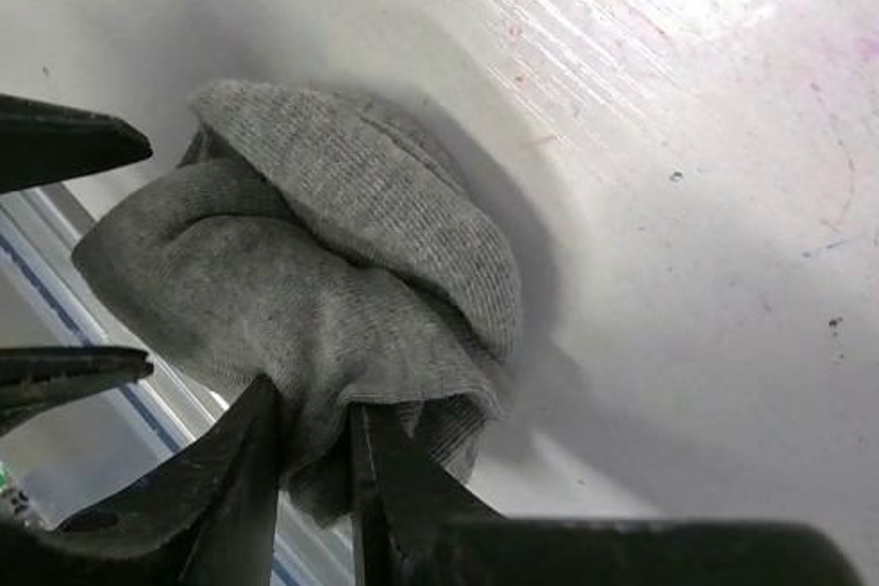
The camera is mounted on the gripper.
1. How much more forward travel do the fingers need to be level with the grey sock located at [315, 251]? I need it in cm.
1.5
